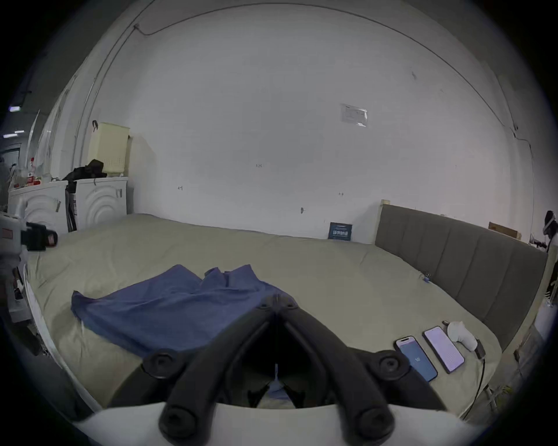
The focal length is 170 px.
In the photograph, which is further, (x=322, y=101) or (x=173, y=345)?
(x=322, y=101)

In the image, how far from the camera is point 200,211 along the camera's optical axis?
1184 mm

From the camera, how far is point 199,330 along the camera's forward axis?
0.279 m

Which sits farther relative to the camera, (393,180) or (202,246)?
(393,180)

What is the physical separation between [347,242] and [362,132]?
840mm

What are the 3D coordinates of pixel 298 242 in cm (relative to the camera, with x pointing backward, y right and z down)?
(-99.7, 11.7, 11.5)

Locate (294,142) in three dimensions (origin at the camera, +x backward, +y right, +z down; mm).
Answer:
(-1070, 108, -570)

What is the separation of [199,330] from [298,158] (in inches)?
43.55

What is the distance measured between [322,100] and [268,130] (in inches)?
19.06

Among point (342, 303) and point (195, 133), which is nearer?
point (342, 303)

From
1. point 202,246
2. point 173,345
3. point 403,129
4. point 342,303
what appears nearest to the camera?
point 173,345

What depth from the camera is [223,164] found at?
111.4 centimetres

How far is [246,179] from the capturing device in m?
1.131

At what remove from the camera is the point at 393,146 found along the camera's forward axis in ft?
3.366

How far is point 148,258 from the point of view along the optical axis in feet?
1.674

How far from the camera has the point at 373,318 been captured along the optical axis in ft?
1.177

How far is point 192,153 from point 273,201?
2.447ft

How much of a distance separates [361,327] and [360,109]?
139.2 cm

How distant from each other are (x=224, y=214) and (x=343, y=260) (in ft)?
2.847

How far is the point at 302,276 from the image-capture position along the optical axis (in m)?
0.583

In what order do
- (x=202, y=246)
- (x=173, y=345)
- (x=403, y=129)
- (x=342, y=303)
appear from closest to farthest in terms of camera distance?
(x=173, y=345)
(x=342, y=303)
(x=202, y=246)
(x=403, y=129)

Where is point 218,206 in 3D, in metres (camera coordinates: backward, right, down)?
(-1.172, -0.454, -0.125)

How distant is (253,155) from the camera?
1.096m
